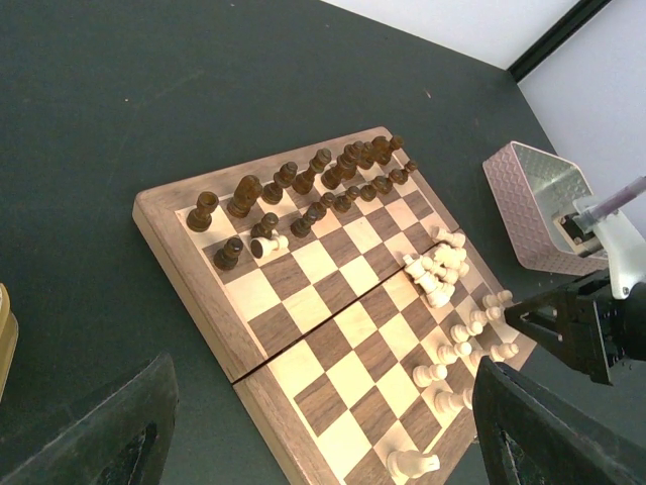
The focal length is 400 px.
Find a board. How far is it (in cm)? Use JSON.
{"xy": [337, 403], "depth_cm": 27.0}
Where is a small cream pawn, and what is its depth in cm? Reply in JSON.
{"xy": [411, 464], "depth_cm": 25.1}
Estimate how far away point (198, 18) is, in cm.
41.8
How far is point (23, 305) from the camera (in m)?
0.230
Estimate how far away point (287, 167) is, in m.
0.294
